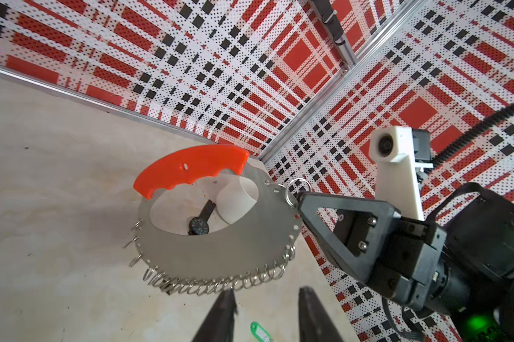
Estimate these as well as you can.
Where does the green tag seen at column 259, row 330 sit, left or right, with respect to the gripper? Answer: left
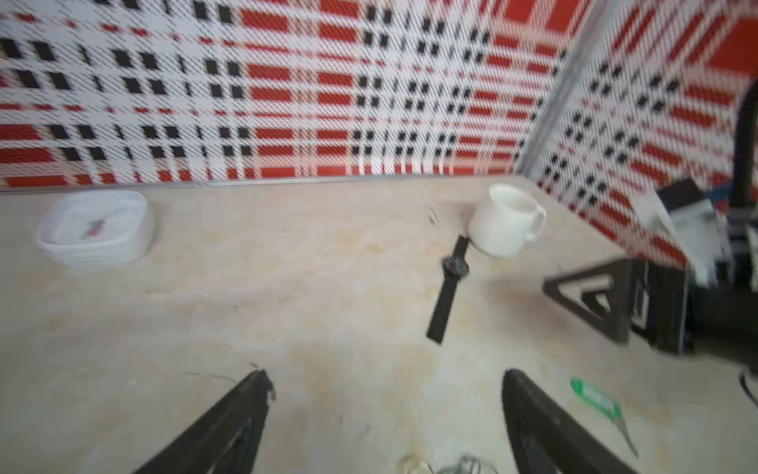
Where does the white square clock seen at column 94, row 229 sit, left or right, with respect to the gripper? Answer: left
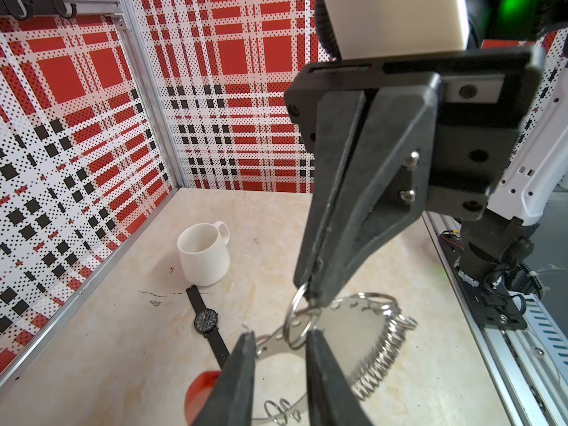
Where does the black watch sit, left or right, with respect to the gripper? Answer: left
